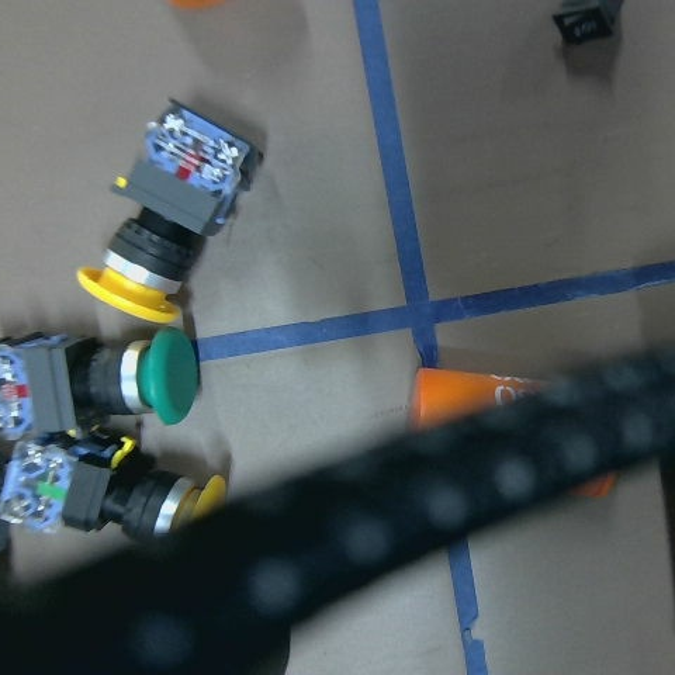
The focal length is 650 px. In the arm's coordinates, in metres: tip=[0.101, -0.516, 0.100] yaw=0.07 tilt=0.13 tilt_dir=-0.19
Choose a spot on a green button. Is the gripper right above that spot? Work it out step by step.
Green button: pixel (169, 369)
Spot straight below the gripper: (423, 426)
Offset right in the image ≈ -0.100 m
Offset up in the image ≈ 0.035 m
Image right, in the arm's axes = (cos(yaw), sin(yaw)) = (cos(0.07), sin(0.07)) = (0.998, 0.070)
Image up, in the arm's axes = (-sin(yaw), cos(yaw)) = (-0.070, 0.998)
Move = offset right × image right + offset up × image up = -0.100 × (0.998, 0.070) + 0.035 × (-0.070, 0.998) = (-0.102, 0.028) m
New position = tip + move = (0.101, -0.516) + (-0.102, 0.028) = (-0.001, -0.488) m
Distance to move = √((-0.102)² + 0.028²) = 0.106 m
Lined up (within 0.02 m)? 0.106 ≥ 0.02, so no
